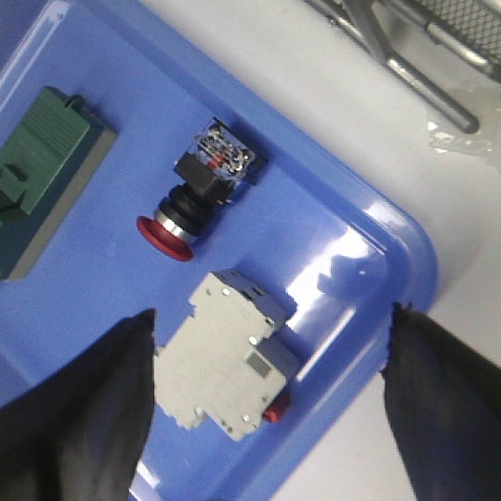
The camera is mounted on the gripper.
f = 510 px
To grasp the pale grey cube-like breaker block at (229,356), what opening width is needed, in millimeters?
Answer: 62
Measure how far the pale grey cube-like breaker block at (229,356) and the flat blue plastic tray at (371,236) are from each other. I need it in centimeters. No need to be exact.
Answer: 10
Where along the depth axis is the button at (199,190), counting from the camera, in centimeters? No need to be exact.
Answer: 28
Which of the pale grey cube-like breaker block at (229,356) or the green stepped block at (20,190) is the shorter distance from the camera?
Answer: pale grey cube-like breaker block
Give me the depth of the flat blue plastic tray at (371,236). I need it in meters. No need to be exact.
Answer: 0.28
